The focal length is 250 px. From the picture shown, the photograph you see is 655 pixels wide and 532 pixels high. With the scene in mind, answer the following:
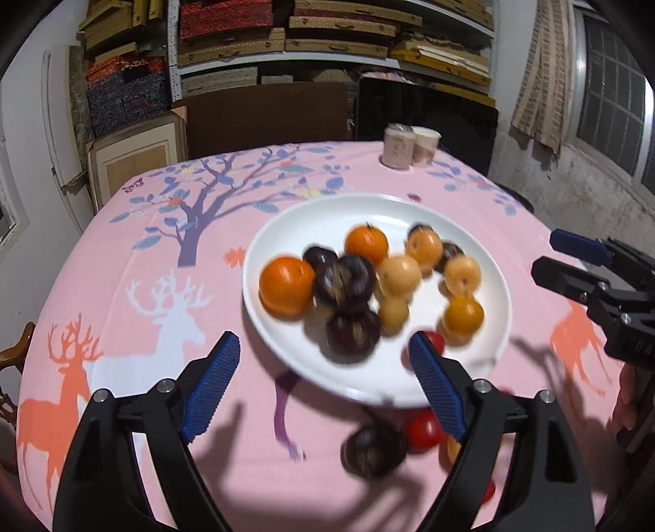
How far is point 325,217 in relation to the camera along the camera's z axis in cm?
29.9

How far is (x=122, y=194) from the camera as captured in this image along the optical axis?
0.39 m

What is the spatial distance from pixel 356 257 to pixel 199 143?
4.105 ft

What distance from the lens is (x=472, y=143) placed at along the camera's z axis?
1.26 m

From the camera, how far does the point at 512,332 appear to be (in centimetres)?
20.6

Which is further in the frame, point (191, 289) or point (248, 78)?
point (248, 78)

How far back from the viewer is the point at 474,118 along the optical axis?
1140mm

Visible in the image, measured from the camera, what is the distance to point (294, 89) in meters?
1.01

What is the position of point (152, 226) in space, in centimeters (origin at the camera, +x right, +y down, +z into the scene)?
(-25.5, -6.5, 30.9)

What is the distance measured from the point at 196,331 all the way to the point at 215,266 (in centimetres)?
8.3

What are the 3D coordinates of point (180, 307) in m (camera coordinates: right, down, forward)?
(-0.139, 0.037, 0.214)

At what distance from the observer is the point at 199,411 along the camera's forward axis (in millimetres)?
68

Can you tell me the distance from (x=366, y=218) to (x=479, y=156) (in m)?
1.57

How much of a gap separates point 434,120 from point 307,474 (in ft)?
5.03

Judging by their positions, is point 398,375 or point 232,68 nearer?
point 398,375

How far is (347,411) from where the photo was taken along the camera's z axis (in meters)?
0.16

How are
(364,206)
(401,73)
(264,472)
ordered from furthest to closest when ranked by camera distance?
(401,73)
(364,206)
(264,472)

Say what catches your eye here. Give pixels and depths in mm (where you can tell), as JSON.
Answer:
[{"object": "wooden chair", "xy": [16, 351]}, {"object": "red tomato", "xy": [423, 429], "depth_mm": 128}, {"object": "dark fruit", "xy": [375, 450], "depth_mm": 122}, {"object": "pink deer-print tablecloth", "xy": [163, 254], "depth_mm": 266}, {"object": "white plate", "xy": [327, 208], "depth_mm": 301}]
